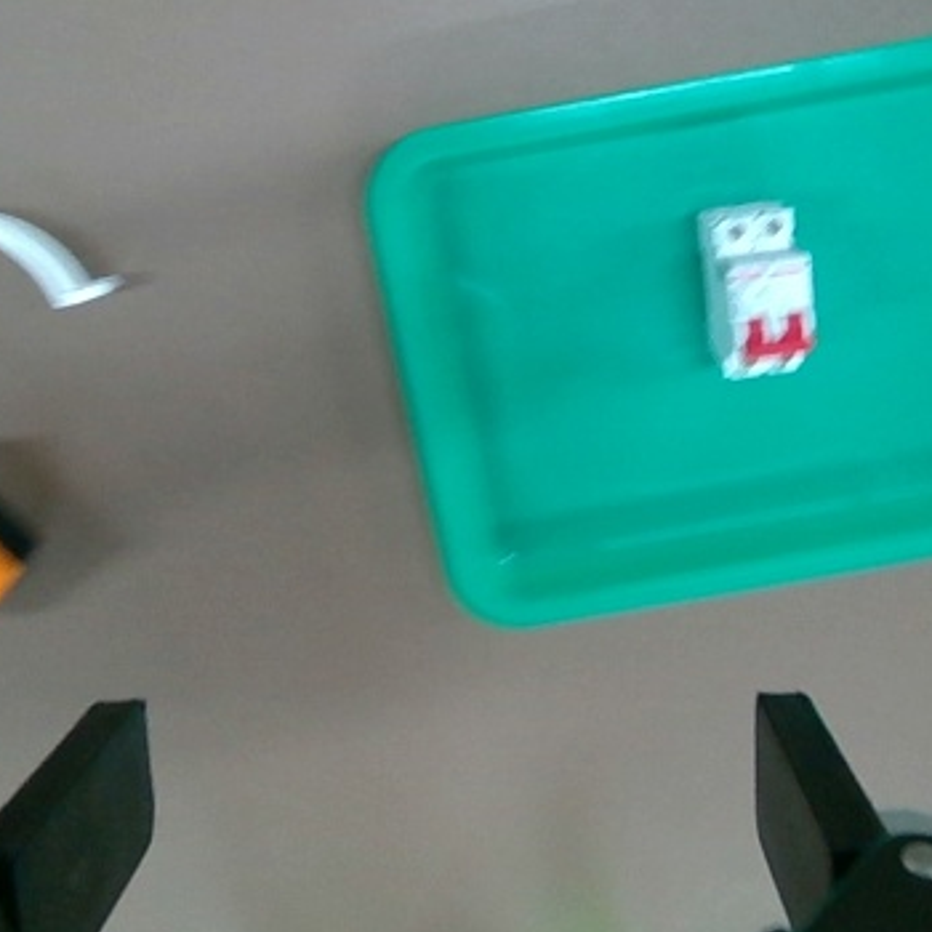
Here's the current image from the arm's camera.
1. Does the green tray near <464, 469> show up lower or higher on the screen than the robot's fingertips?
In the frame, the green tray near <464, 469> appears higher than the robot's fingertips.
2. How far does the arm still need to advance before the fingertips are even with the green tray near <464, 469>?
Along the tool axis, the green tray near <464, 469> sits beyond the tool tip by 35.7 cm.
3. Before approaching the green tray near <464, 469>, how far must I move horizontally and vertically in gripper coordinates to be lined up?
To line the gripper up with the green tray near <464, 469> in its own frame, it should move 1.4 cm to the left and 4.8 cm down.
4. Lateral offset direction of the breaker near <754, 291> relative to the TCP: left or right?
From the hand's current position, the breaker near <754, 291> is to the right.
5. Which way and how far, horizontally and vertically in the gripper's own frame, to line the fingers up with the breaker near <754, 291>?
To center the breaker near <754, 291> on the tool axis, the gripper moves 11.7 cm to the right and 4.7 cm up.
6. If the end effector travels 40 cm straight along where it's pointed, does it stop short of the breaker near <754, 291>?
No
